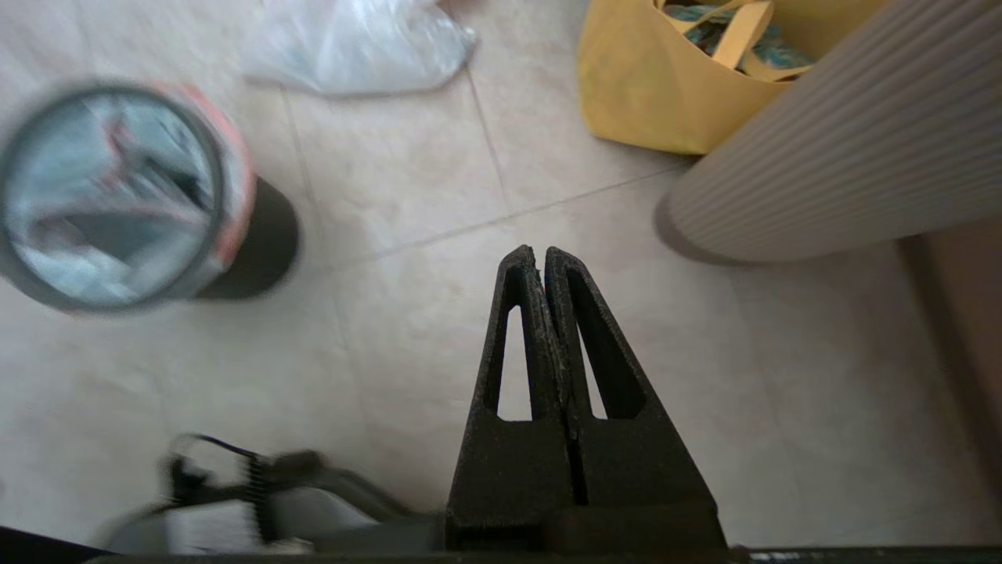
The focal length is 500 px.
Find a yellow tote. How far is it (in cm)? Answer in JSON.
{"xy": [669, 99], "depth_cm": 63.9}
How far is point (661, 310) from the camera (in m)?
0.787
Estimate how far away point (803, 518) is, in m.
0.761
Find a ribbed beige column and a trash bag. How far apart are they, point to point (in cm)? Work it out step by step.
Ribbed beige column: pixel (861, 165), depth: about 36.4 cm
Trash bag: pixel (339, 48), depth: about 74.4 cm
Offset across the image: about 57.1 cm
Depth offset = 74.4 - 36.4 = 38.0 cm
Total distance = sqrt(offset across the image^2 + depth offset^2) = sqrt(57.1^2 + 38.0^2) = 68.6 cm
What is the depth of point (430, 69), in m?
0.764
